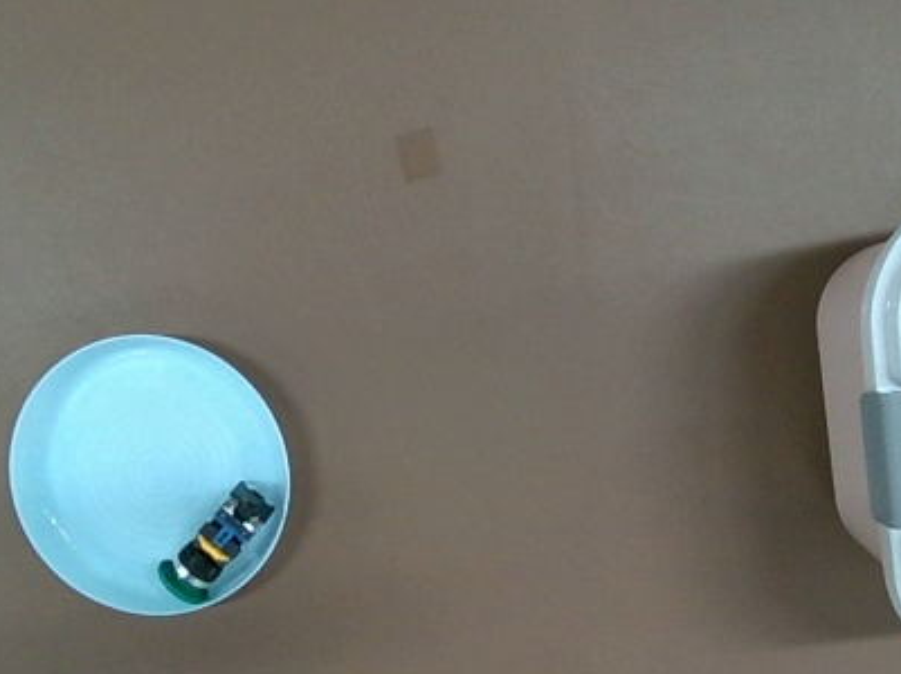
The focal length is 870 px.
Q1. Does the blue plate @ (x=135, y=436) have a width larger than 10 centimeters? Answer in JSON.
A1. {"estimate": true}

